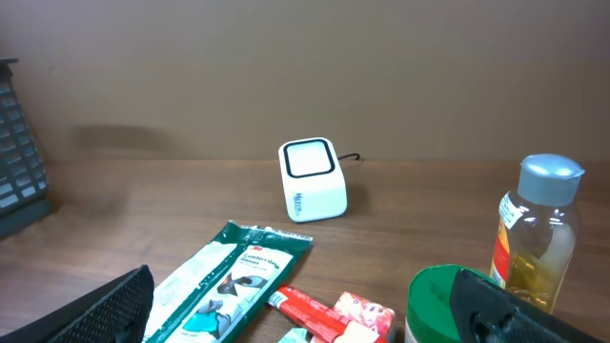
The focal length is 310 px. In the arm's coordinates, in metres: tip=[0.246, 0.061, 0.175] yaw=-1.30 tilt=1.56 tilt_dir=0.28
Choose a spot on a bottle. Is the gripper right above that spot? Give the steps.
Bottle: pixel (534, 233)
Where the gripper would land: below the image
Error right in the image ≈ 0.154 m
Error up in the image ≈ 0.107 m
Image right, in the arm's axes = (cos(yaw), sin(yaw)) = (cos(-1.30), sin(-1.30)) = (0.267, -0.964)
Image up, in the arm's axes = (-sin(yaw), cos(yaw)) = (0.964, 0.267)
Move = error right * image right + error up * image up = 0.154 * (0.267, -0.964) + 0.107 * (0.964, 0.267) = (0.144, -0.120) m
Goal = tip + move = (0.246, 0.061) + (0.144, -0.120) = (0.390, -0.059) m
Length of the move = sqrt(0.144^2 + (-0.120)^2) = 0.187 m
Lined up (within 0.02 m)? 0.187 >= 0.02, so no
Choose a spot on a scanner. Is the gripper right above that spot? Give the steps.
Scanner: pixel (312, 179)
Where the gripper would land: below the image
Error right in the image ≈ -0.004 m
Error up in the image ≈ 0.324 m
Image right, in the arm's axes = (cos(yaw), sin(yaw)) = (cos(-1.30), sin(-1.30)) = (0.267, -0.964)
Image up, in the arm's axes = (-sin(yaw), cos(yaw)) = (0.964, 0.267)
Move = error right * image right + error up * image up = -0.004 * (0.267, -0.964) + 0.324 * (0.964, 0.267) = (0.311, 0.090) m
Goal = tip + move = (0.246, 0.061) + (0.311, 0.090) = (0.557, 0.151) m
Length of the move = sqrt(0.311^2 + 0.090^2) = 0.324 m
Lined up (within 0.02 m)? 0.324 >= 0.02, so no
